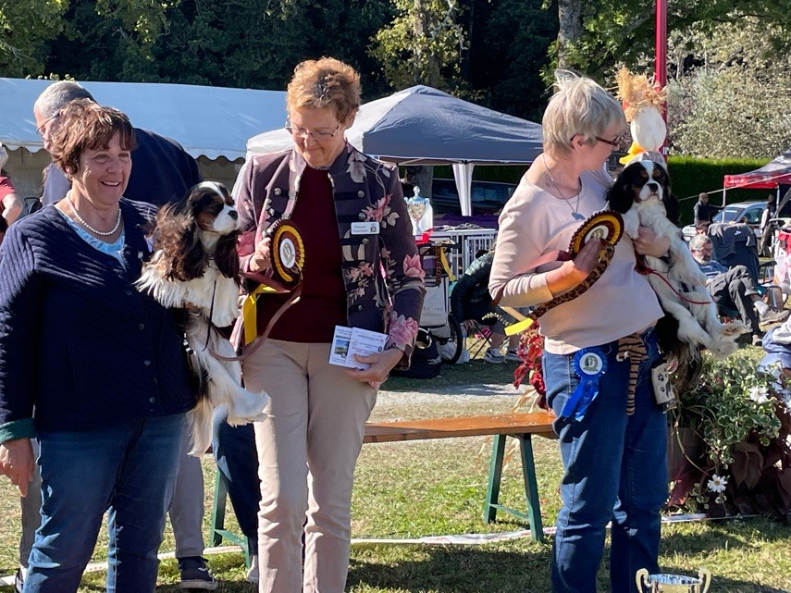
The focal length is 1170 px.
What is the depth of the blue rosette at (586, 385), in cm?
351.4
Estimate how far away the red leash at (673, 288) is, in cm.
386.1
